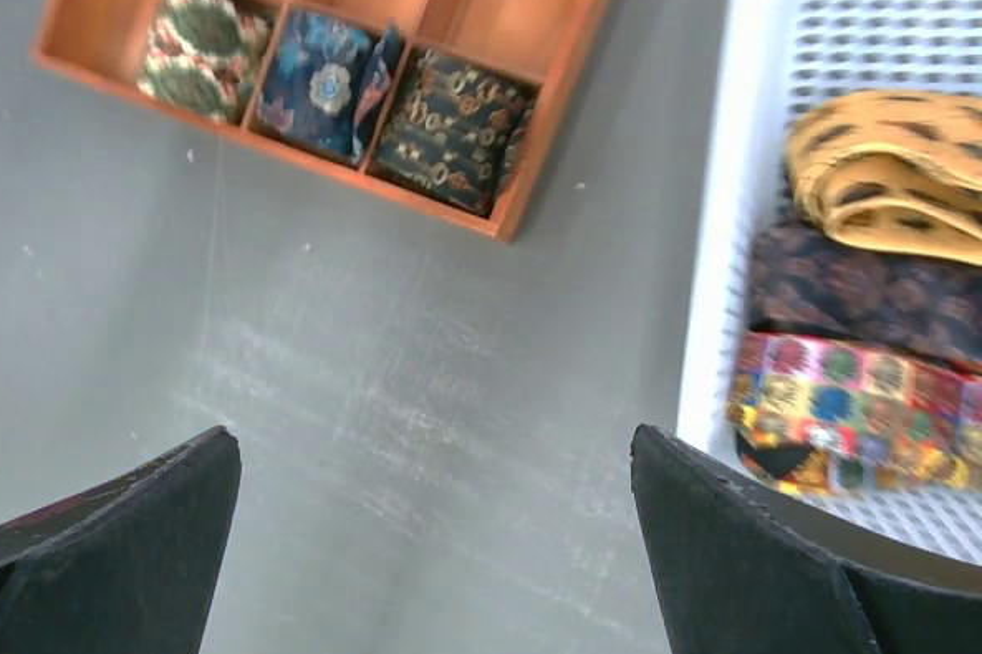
Question: quick check: the wooden tray seen at [515, 12] left or right of the tool tip
Answer: Right.

Question: how far forward must the claw go to be level with the wooden tray seen at [515, 12]
(Unit: m)
Answer: ~0.343m.

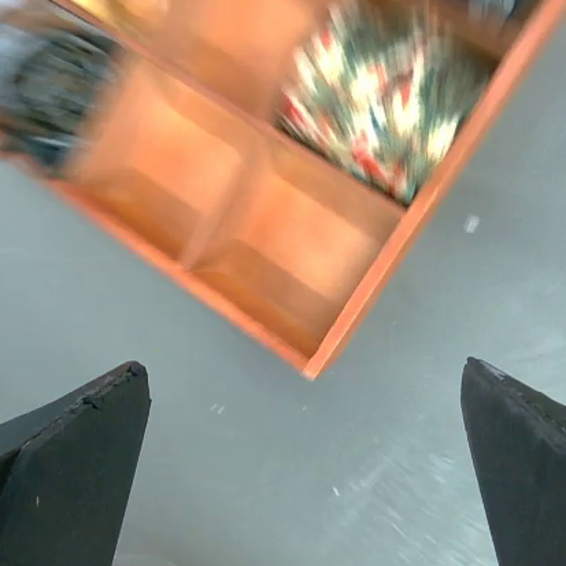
Question: quick check: the wooden tray seen at [269, 235] left or right of the tool tip
Answer: Left.

Question: how far forward must the claw go to be level with the wooden tray seen at [269, 235]
(Unit: m)
Answer: ~0.158m.

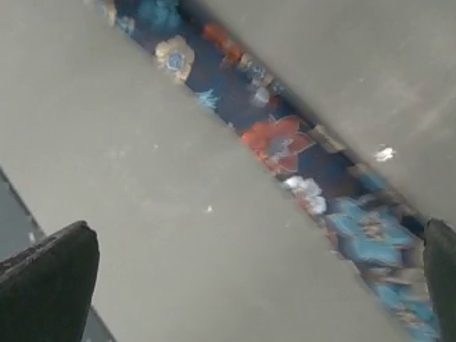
Question: quick check: the strip seen at [367, 223] left or right of the tool tip
Answer: Right.

Question: how far forward must the claw go to be level with the strip seen at [367, 223]
(Unit: m)
Answer: ~0.071m.

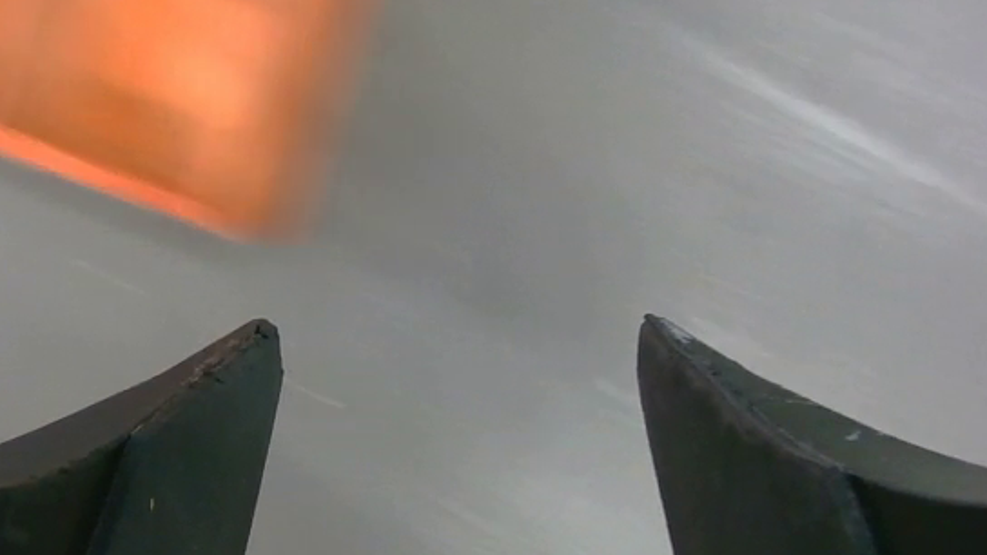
Question: quick check: the orange wooden tray seen at [129, 35] left or right of the tool tip
Answer: Left.

Question: how far forward must the claw go to be level with the orange wooden tray seen at [129, 35]
(Unit: m)
Answer: ~0.135m.

